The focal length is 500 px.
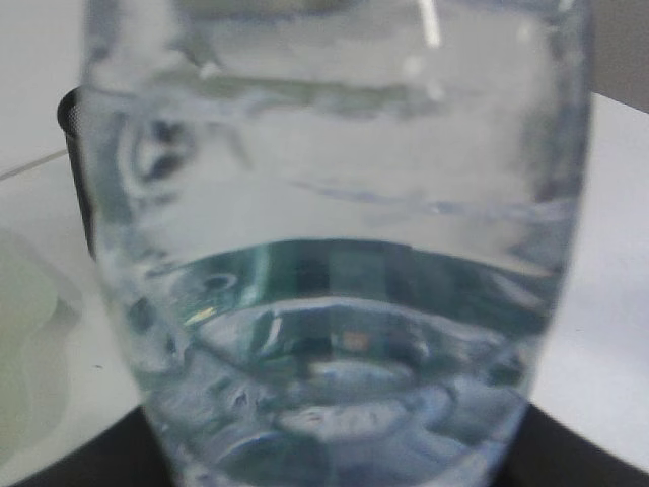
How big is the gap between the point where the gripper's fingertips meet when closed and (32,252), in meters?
0.294

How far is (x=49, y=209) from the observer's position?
36.9 cm

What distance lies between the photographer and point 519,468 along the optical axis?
0.210ft

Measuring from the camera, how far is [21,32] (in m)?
0.561

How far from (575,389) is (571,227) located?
177 millimetres

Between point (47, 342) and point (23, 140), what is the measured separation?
0.699ft

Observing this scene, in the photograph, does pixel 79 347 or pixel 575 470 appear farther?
pixel 79 347

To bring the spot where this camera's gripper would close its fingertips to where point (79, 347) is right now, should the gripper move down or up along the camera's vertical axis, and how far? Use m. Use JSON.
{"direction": "down", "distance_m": 0.038}

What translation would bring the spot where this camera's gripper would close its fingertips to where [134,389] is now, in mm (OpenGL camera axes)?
(-108, -58, -158)

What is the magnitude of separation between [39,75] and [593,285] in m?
0.548

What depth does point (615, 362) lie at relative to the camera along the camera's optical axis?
0.349m

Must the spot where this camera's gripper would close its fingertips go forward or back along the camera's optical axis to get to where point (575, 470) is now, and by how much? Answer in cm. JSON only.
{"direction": "back", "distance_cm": 5.7}

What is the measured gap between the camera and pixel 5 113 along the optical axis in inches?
17.61

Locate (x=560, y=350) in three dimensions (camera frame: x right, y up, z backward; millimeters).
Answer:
(162, -85, -348)

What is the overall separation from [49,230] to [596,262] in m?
0.432

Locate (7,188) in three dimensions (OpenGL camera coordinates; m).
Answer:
(-0.238, 0.029, -0.378)

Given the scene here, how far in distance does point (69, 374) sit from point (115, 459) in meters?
0.245

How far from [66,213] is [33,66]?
237 mm

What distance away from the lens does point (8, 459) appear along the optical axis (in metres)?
0.241

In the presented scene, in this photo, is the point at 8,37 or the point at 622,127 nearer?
the point at 8,37

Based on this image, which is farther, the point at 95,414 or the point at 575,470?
the point at 95,414

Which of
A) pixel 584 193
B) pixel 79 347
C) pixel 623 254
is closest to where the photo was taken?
pixel 79 347

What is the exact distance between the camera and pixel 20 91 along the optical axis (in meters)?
0.476

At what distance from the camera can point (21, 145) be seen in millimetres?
418

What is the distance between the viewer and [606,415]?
0.313 meters

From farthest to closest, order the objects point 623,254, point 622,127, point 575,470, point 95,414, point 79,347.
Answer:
point 622,127, point 623,254, point 79,347, point 95,414, point 575,470

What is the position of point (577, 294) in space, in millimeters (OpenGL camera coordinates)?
(197, -53, -394)
